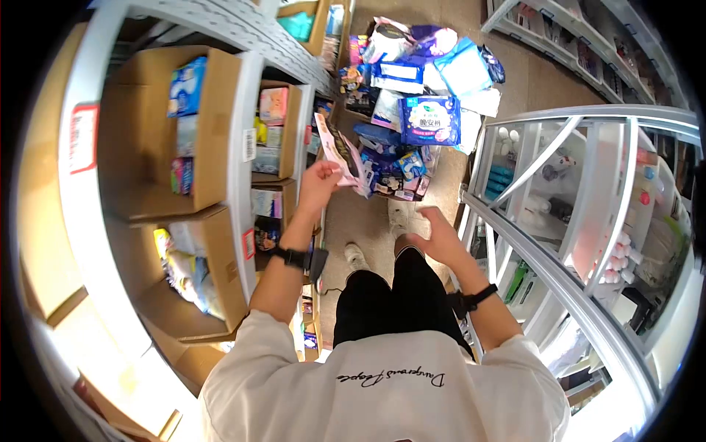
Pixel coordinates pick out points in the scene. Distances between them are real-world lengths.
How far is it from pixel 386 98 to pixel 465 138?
0.966 ft

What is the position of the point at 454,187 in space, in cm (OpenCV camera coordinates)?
(50.1, -17.1, 119.1)

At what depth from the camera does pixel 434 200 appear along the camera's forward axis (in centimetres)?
122.3

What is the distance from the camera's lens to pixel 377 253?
135.8 centimetres

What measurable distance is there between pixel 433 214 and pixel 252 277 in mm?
471

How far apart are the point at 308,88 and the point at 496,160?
2.862 feet

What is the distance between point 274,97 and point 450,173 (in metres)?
0.97

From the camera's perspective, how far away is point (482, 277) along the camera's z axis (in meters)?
0.41

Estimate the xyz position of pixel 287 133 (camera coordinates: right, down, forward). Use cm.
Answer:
(-23.7, -25.9, 63.2)

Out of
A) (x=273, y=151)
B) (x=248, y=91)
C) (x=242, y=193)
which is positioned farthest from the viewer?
(x=273, y=151)

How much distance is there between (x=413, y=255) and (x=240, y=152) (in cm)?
64.8

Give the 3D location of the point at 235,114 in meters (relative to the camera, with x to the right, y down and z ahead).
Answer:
(-0.257, -0.207, 0.363)

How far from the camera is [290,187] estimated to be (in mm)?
702

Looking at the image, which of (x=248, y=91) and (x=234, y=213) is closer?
(x=248, y=91)

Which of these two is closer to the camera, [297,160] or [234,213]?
[234,213]

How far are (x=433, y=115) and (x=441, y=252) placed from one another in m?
0.40

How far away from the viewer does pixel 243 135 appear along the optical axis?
1.255 feet

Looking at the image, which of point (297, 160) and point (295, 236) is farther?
point (297, 160)

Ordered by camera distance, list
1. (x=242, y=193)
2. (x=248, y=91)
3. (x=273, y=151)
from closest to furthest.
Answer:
(x=248, y=91) → (x=242, y=193) → (x=273, y=151)

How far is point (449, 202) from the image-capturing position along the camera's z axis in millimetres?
1231

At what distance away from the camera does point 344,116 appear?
3.681 feet

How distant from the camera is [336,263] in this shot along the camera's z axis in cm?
137.8

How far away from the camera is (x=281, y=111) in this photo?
0.60 meters
